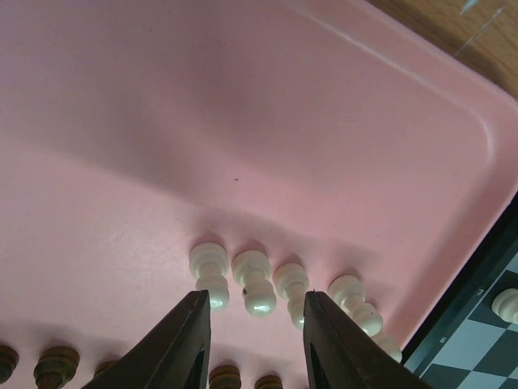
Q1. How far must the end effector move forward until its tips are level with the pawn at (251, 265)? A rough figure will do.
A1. About 3 cm

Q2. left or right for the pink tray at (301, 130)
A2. Right

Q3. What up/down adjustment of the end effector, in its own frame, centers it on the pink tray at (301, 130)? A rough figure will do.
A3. 4 cm up

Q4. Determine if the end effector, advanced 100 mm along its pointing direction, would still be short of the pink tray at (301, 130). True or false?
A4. False

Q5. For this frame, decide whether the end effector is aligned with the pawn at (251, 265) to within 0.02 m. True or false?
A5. True

